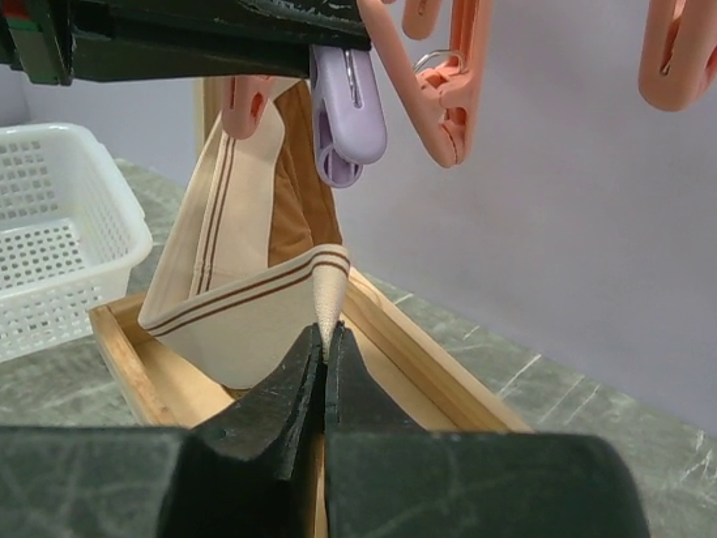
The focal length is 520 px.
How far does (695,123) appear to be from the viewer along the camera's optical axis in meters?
0.386

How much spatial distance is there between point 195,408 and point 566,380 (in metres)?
0.358

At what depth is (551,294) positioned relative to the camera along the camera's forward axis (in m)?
0.508

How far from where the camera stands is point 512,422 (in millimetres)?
404

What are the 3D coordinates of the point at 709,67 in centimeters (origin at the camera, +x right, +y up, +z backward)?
(8.5, 4.9, -12.6)

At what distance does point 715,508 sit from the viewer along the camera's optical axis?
1.420ft

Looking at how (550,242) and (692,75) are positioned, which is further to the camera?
(550,242)

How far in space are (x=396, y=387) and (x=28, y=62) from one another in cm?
39.6

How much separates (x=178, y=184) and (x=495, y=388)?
1.553 feet

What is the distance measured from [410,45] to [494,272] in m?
0.233

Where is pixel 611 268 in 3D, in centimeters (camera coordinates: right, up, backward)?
(22.9, 0.0, -46.8)

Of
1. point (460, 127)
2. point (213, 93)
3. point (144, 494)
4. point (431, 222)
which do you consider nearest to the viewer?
point (144, 494)

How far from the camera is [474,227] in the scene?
1.688ft

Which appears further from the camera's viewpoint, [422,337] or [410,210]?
[410,210]

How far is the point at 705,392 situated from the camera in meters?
0.479

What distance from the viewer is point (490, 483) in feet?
0.104

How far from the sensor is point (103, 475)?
3.2cm

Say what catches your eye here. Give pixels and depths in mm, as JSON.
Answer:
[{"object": "lilac clip", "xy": [349, 116], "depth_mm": 132}, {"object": "pink clip", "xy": [244, 103], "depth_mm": 182}]
